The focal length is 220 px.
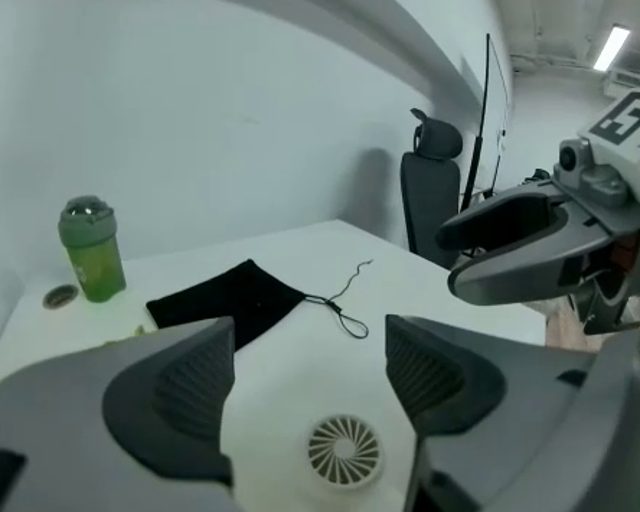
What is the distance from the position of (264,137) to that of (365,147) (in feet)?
1.410

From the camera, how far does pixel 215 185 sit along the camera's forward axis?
0.471 m

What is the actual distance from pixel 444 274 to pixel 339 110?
0.574m

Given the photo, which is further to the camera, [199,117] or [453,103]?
[453,103]

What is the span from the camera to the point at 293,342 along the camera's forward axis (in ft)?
0.918

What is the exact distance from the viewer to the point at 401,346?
0.081 metres

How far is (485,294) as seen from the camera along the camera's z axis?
0.111 m

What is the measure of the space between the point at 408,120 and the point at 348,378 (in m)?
1.075

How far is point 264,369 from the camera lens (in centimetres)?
23.9

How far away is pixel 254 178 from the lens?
1.735 ft

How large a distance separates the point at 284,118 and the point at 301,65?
6.52 inches

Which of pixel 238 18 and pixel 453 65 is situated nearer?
pixel 238 18

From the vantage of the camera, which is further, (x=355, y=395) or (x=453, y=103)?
(x=453, y=103)

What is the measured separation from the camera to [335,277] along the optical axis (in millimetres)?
419

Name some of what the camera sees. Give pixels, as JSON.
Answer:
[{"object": "fan", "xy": [342, 450]}]

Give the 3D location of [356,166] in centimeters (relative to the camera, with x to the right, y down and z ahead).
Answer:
(14.2, -33.4, 76.5)

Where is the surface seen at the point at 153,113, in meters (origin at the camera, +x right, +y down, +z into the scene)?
(-0.339, -0.273, 0.307)

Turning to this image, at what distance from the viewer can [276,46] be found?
0.382 metres
